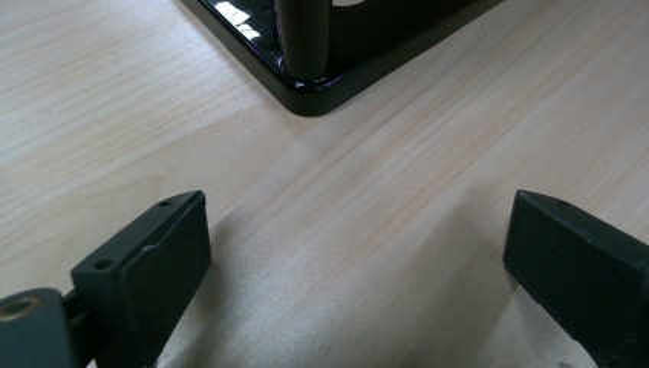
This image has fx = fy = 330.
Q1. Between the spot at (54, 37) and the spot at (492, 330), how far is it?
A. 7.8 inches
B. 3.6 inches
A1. A

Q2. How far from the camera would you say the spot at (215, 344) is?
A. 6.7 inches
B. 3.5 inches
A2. B

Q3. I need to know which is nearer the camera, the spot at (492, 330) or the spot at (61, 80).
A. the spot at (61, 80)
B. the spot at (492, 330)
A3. B

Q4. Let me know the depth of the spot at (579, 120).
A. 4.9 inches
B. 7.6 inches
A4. A

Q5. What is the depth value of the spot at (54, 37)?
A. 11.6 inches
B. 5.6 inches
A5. B

